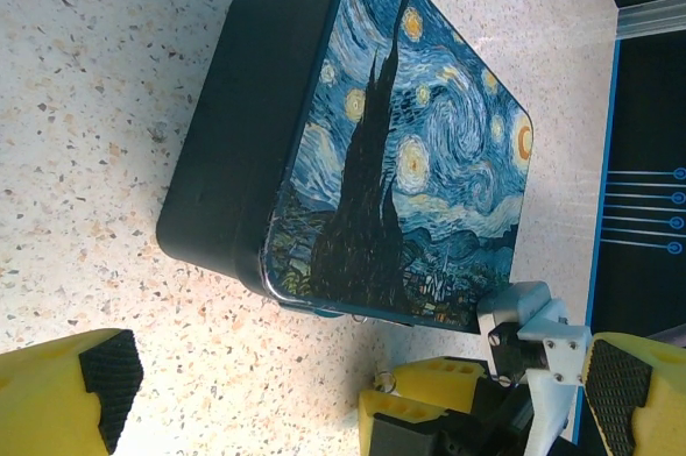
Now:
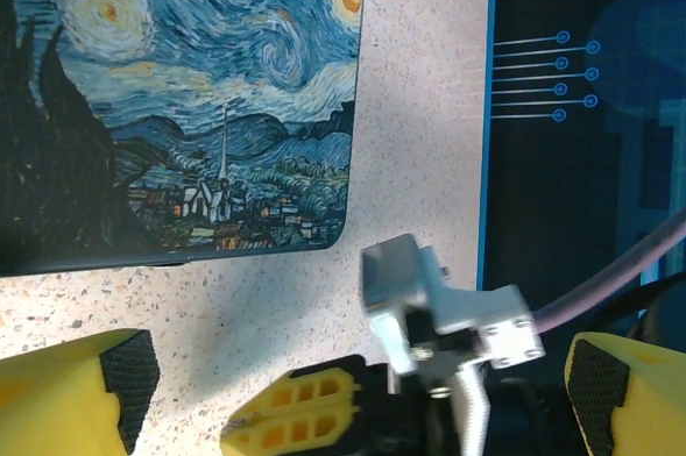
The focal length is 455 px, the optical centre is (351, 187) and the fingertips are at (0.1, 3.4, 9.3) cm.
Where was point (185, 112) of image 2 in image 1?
[434, 226]
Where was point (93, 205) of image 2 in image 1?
[390, 278]
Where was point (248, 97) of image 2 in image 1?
[463, 218]
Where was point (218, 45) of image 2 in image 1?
[454, 184]
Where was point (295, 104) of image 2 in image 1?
[485, 224]
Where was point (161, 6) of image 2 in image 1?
[433, 161]
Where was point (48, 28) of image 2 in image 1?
[391, 175]
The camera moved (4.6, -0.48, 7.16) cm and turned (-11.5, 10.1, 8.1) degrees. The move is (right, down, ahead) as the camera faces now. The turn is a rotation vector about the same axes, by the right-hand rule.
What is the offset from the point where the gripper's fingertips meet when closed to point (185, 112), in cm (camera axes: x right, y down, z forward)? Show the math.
Match in image 1: (434, 226)
Lens distortion: small
Corrected for the turn = (434, 226) rotated by (11.5, -10.1, -8.1) degrees = (351, 128)
Parallax in x = 351 - 185 = 166 px
Pixels from centre = 351 - 351 = 0 px
Depth = (focal length · move right - pixels from centre · move ahead) / parallax = (455 · 4.6 - 0 · 7.16) / 166 = (2093 - 0) / 166 = 2093 / 166 = 12.6 cm
Right of the camera = (x - centre x) · depth / focal length = (185 - 351) · 12.6 / 455 = -4.6 cm
Down from the camera = (y - centre y) · depth / focal length = (112 - 187) · 12.6 / 455 = -2.1 cm
Offset = (right, down, depth) - fingertips = (-4.6, -2.1, 12.6) - (0.1, 3.4, 9.3) = (-4.7, -5.5, 3.3) cm
Between the fingers? no
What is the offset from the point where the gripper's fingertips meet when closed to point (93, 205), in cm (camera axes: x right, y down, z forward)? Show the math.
Match in image 1: (390, 278)
Lens distortion: small
Corrected for the turn = (390, 278) rotated by (11.5, -10.1, -8.1) degrees = (315, 185)
Parallax in x = 315 - 93 = 222 px
Pixels from centre = 315 - 351 = -36 px
Depth = (focal length · move right - pixels from centre · move ahead) / parallax = (455 · 4.6 - (-36) · 7.16) / 222 = (2093 - (-257.76)) / 222 = 2350.76 / 222 = 10.6 cm
Right of the camera = (x - centre x) · depth / focal length = (93 - 351) · 10.6 / 455 = -6.0 cm
Down from the camera = (y - centre y) · depth / focal length = (205 - 187) · 10.6 / 455 = 0.4 cm
Offset = (right, down, depth) - fingertips = (-6.0, 0.4, 10.6) - (0.1, 3.4, 9.3) = (-6.1, -3.0, 1.3) cm
Between the fingers? no
